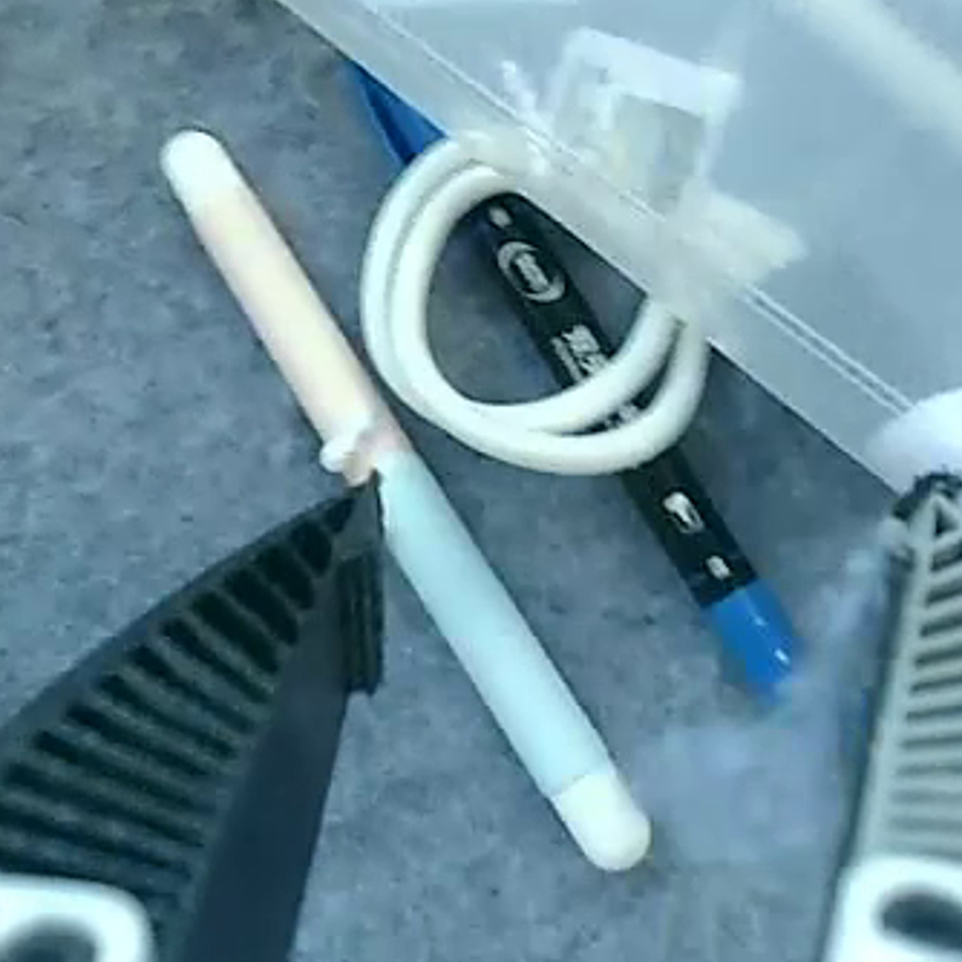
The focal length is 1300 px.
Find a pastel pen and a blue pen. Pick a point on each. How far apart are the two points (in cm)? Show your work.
Pastel pen: pixel (496, 643), depth: about 20.0 cm
Blue pen: pixel (655, 496), depth: about 19.8 cm
Difference in the image plane: about 3.3 cm
Depth difference = 20.0 - 19.8 = 0.2 cm
Total distance = sqrt(difference in the image plane^2 + depth difference^2) = sqrt(3.3^2 + 0.2^2) = 3.3 cm
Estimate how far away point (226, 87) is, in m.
0.242
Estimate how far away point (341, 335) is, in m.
0.218
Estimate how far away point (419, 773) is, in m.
0.209
